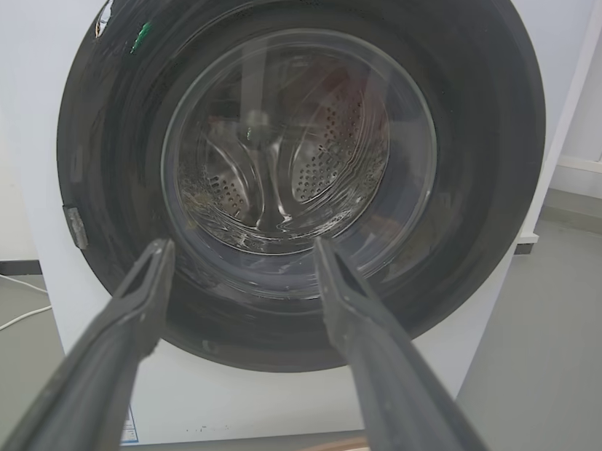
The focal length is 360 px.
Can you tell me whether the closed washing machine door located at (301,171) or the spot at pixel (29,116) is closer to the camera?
spot at pixel (29,116)
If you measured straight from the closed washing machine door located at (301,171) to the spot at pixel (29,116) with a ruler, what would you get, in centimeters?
30.2
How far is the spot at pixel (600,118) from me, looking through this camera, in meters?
1.547
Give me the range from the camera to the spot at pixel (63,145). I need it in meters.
0.315
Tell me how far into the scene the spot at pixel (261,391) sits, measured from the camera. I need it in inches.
21.3
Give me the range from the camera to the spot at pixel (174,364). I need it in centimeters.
48.5
